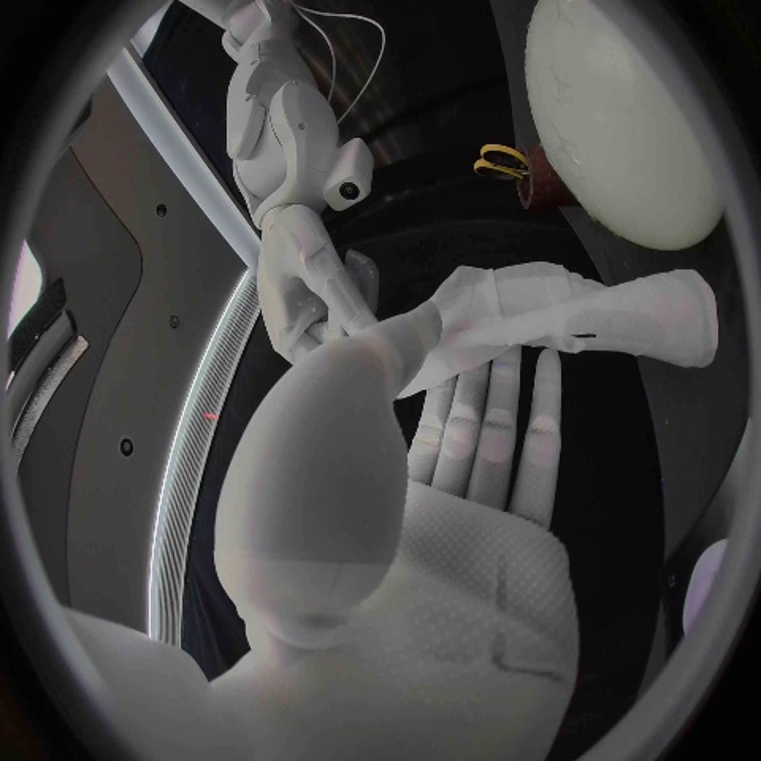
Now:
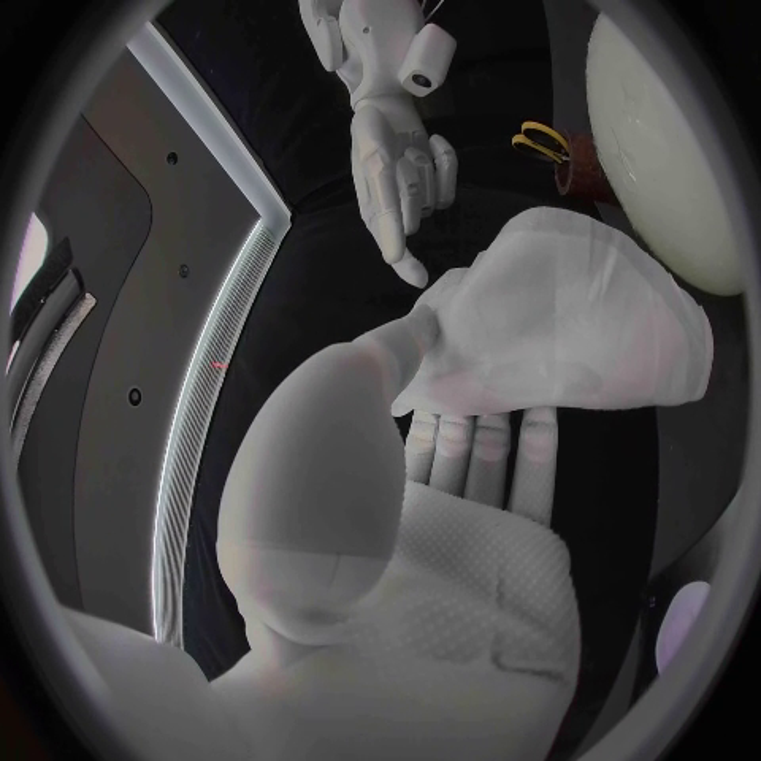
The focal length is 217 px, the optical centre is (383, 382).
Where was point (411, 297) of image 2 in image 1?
hidden
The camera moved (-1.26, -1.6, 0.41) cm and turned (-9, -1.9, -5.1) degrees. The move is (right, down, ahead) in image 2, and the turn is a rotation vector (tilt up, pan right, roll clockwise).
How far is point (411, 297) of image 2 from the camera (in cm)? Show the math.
Match in image 1: hidden, so can't triangulate
Depth by eye ≈ 68.5 cm
